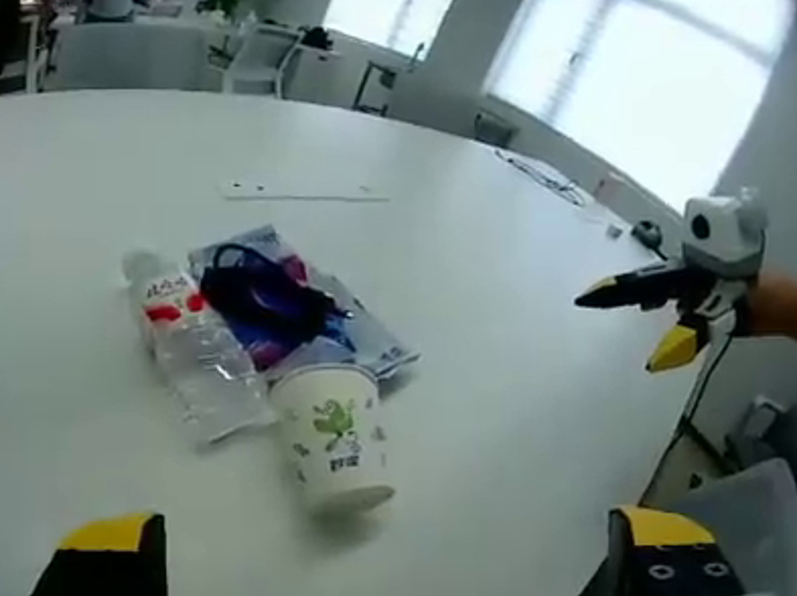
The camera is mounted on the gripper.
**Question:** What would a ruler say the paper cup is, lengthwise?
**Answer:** It's about 9.1 cm long.

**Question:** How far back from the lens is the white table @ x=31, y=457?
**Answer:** The camera is 18.8 cm from the white table.

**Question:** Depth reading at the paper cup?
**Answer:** The depth is 23.6 cm.

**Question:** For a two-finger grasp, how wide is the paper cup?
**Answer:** Around 5.8 cm, I'd say.

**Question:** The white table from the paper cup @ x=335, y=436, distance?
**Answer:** 19.9 cm or so.

